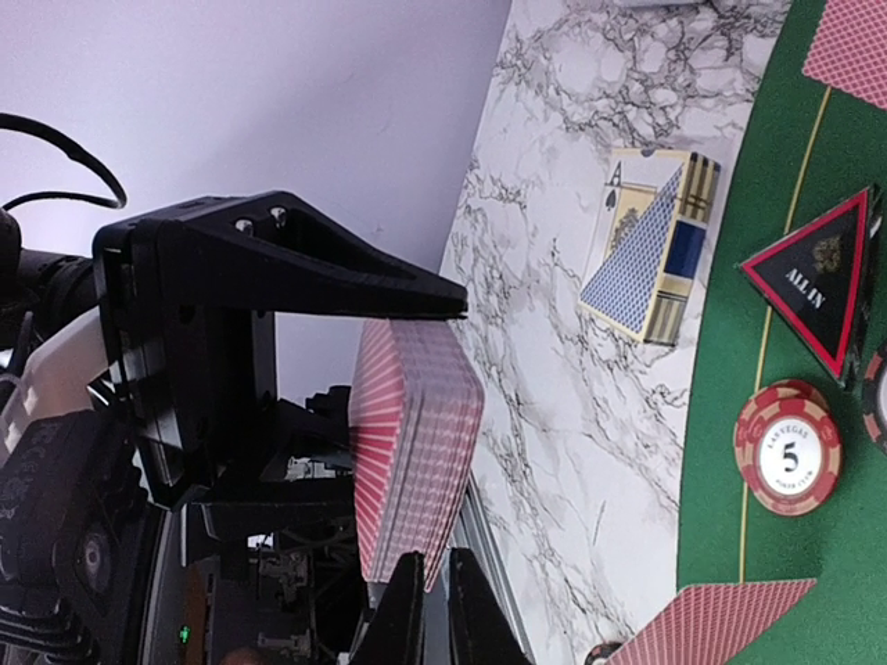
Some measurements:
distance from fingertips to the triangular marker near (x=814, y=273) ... 0.150 m
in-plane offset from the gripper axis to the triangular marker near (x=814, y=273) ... right 0.129 m and up 0.050 m
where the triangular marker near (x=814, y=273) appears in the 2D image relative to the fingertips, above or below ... above
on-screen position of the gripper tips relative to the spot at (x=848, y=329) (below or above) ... below
